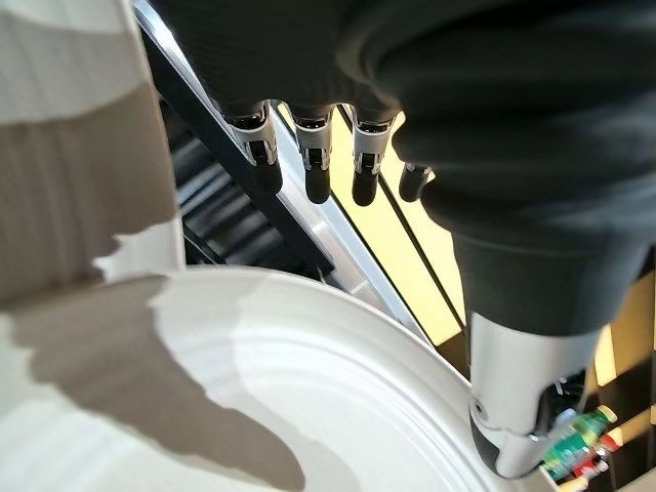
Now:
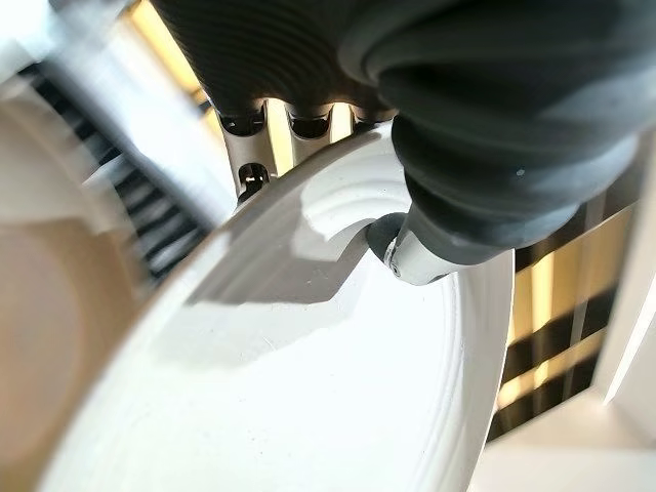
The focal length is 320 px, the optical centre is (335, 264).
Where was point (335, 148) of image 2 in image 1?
moved
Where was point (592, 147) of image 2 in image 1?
moved
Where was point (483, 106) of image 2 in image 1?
on the gripper
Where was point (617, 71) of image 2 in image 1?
moved
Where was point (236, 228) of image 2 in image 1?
moved
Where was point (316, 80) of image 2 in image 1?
on the gripper
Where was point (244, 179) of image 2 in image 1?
moved
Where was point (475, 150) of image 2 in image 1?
on the gripper
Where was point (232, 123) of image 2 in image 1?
on the gripper
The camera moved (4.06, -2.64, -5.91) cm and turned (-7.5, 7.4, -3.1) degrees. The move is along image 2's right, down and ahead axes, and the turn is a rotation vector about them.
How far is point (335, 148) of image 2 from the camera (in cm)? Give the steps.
Match in image 1: it moved, so can't triangulate
Depth ~ 8.0 cm
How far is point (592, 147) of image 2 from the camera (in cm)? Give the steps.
Match in image 1: it moved, so can't triangulate
Depth ~ 4.1 cm
